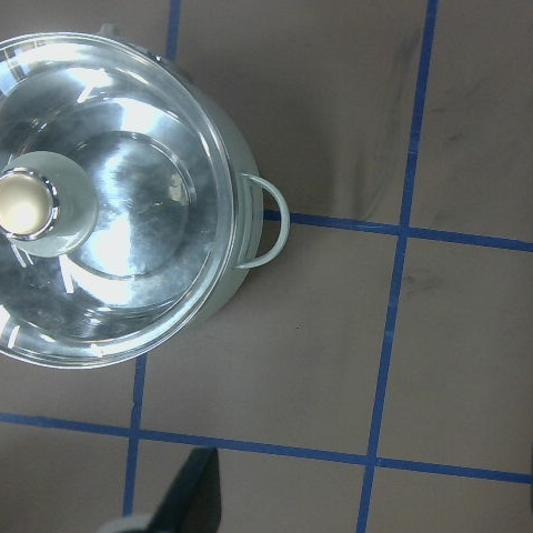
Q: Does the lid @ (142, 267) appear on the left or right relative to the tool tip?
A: left
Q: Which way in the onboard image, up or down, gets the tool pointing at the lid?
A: up
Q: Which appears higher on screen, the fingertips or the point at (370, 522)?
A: the fingertips
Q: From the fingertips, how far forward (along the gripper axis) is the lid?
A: 278 millimeters
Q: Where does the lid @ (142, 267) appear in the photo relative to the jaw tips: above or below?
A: above
